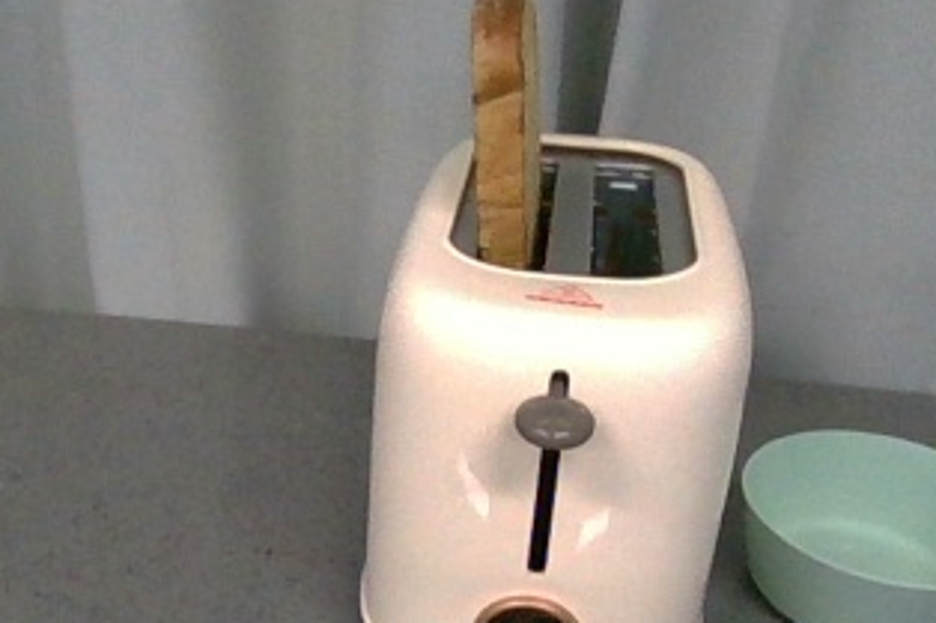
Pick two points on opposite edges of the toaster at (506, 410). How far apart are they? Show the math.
Physical size ≈ 11.8 cm
Endpoints: (378, 395), (733, 438)
Size in the image = √((733 − 378)² + (438 − 395)²) = 358 px
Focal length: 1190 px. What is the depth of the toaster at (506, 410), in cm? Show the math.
Distance from the camera = focal length × physical size / size in the image = 1190 × 11.8 / 358 = 39.2 cm
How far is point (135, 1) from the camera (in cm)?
63.4
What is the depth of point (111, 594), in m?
0.512
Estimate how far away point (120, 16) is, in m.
0.647
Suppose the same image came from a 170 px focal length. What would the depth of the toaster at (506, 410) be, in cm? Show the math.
Distance from the camera = focal length × physical size / size in the image = 170 × 11.8 / 358 = 5.6 cm
